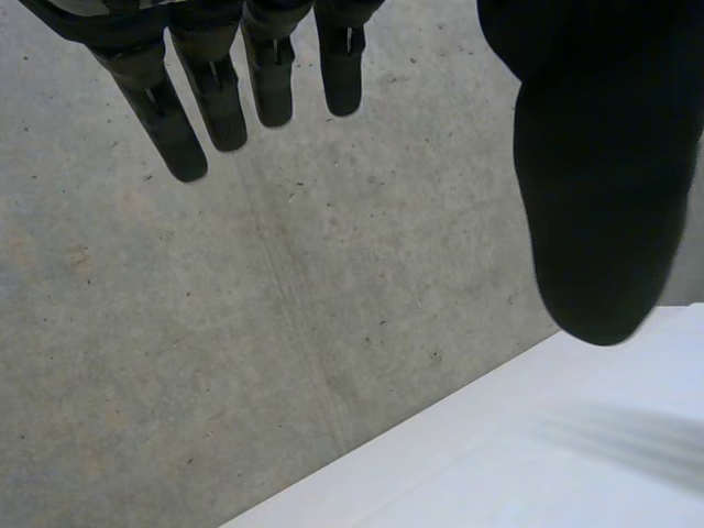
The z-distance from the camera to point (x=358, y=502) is 53.4 cm.
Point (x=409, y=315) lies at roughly 74.8 cm from the camera.
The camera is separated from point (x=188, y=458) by 58.7 cm.
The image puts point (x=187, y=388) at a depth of 59.5 cm.
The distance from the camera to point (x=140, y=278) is 58.2 cm.
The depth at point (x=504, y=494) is 45.0 cm.
